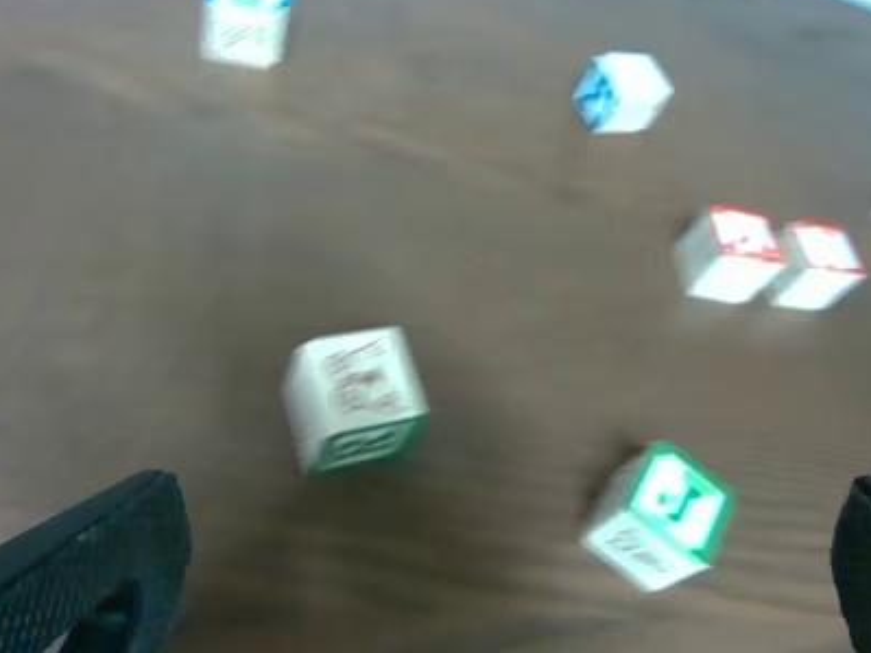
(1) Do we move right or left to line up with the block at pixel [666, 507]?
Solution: right
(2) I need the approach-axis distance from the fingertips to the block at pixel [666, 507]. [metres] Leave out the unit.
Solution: 0.090
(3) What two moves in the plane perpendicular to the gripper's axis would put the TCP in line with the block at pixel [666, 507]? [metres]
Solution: 0.050 to the right, then 0.090 down
